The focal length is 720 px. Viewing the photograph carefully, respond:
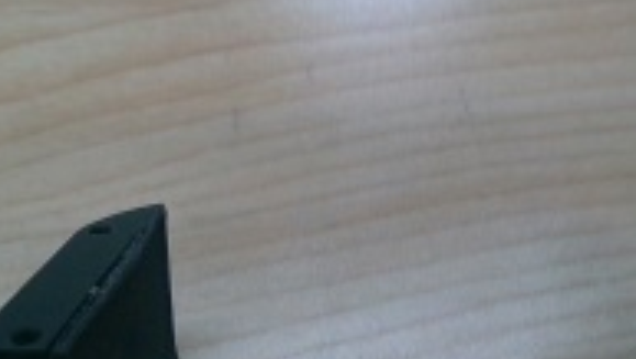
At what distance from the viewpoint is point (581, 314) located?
0.408 ft

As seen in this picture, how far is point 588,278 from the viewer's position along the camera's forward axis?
129mm

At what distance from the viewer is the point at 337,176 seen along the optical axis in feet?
0.456

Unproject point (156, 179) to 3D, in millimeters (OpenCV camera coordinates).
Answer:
(-30, 0, 136)

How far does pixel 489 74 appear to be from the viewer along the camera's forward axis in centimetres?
15.6

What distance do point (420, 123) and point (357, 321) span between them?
0.046m

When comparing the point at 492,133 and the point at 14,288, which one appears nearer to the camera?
the point at 14,288

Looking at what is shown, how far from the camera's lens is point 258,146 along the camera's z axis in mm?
142

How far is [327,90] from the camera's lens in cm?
15.1

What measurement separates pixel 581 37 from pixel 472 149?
44mm

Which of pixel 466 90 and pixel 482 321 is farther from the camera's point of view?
pixel 466 90

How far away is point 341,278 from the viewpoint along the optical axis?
0.127m

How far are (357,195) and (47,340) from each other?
3.09 inches

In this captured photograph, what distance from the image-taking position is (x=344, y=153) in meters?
0.142

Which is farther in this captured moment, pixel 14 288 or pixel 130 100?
pixel 130 100

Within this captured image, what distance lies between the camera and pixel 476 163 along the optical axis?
0.142 meters

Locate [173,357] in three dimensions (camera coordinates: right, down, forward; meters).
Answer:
(-0.023, 0.029, 0.115)

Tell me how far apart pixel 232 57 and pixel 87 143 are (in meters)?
0.035

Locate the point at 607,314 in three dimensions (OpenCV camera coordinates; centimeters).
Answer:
(5.2, 2.4, 12.5)

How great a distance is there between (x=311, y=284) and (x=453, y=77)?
59 millimetres
